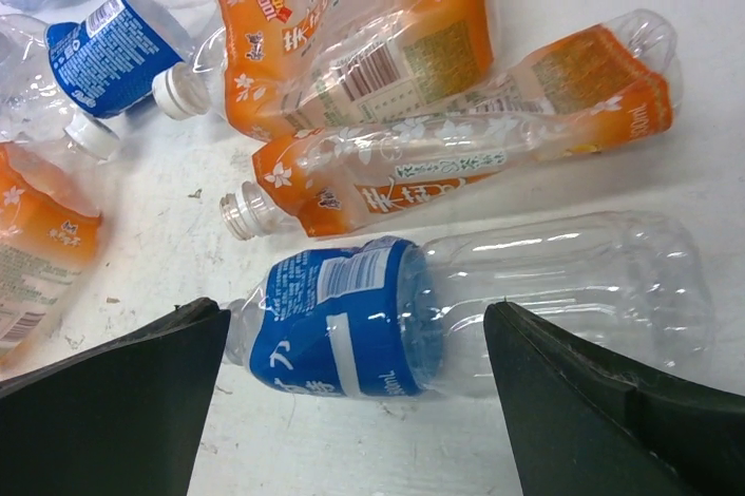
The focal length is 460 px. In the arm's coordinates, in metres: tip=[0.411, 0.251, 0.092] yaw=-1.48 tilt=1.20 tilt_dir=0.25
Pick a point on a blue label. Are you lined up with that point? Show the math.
Blue label: pixel (111, 55)
Spot straight below the gripper: (370, 314)
Offset right in the image ~ -0.182 m
Offset up in the image ~ 0.179 m
Image right, in the arm's axes = (cos(yaw), sin(yaw)) = (cos(-1.48), sin(-1.48)) = (0.091, -0.996)
Image up, in the arm's axes = (-sin(yaw), cos(yaw)) = (0.996, 0.091)
Move = offset right * image right + offset up * image up = -0.182 * (0.091, -0.996) + 0.179 * (0.996, 0.091) = (0.162, 0.198) m
Target = tip + move = (0.411, 0.251) + (0.162, 0.198) = (0.573, 0.449) m
Distance to move = sqrt(0.162**2 + 0.198**2) = 0.256 m
Lined up (within 0.02 m)? 0.256 >= 0.02, so no
